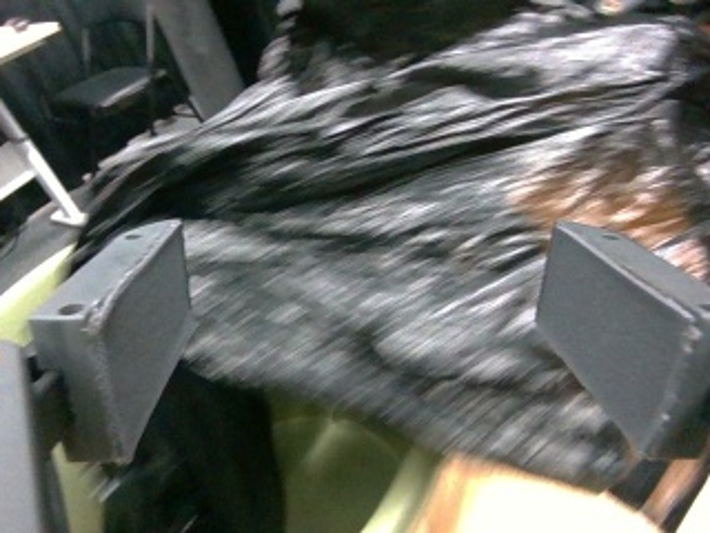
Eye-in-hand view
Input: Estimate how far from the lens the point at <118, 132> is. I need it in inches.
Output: 85.5 in.
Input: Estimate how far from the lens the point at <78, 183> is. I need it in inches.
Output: 82.6 in.
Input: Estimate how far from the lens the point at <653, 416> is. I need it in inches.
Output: 3.0 in.
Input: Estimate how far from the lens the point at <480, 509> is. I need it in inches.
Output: 12.0 in.
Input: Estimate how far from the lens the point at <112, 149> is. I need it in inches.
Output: 85.6 in.
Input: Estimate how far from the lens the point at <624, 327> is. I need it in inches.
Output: 3.3 in.
